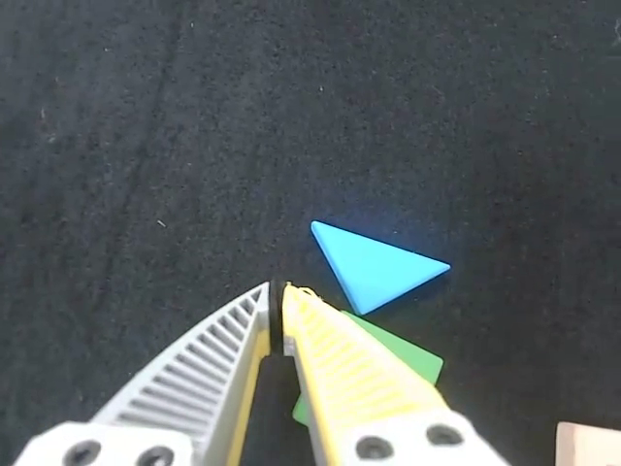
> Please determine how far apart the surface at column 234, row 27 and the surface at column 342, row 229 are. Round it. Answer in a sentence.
The segment joining the surface at column 234, row 27 and the surface at column 342, row 229 has a length of 0.09 m.
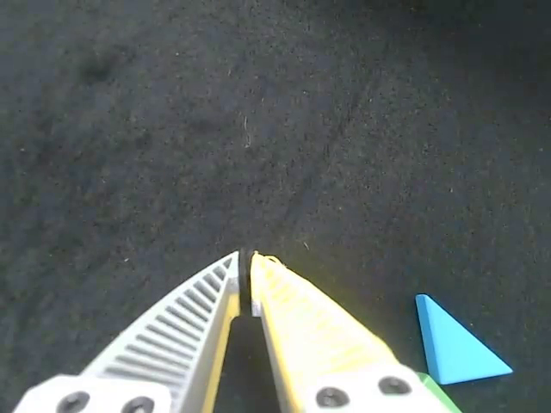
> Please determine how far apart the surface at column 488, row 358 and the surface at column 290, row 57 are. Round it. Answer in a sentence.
The segment joining the surface at column 488, row 358 and the surface at column 290, row 57 has a length of 0.15 m.
